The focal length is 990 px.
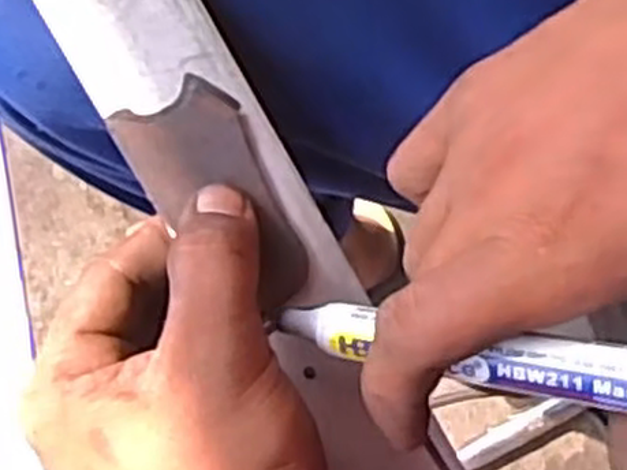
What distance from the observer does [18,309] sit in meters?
0.751

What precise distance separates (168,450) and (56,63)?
117 millimetres

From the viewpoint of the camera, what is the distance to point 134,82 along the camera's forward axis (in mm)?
279

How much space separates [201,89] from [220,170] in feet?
0.076

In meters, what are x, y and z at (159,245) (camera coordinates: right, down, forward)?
(-0.043, 0.003, 0.278)

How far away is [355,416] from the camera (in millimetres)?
287

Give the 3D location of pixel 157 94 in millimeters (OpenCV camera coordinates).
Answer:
(-43, -39, 280)

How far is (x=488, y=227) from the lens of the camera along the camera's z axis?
0.754ft

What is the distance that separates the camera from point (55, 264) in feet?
2.490

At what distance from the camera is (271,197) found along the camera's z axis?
0.280 meters

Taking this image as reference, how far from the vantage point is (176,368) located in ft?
0.770

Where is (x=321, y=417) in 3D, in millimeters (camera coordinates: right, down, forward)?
(2, 53, 286)

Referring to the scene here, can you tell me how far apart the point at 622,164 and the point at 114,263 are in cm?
13.7

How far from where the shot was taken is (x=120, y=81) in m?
0.279

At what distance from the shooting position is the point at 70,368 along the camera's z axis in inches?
10.03

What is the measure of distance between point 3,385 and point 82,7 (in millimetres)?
512
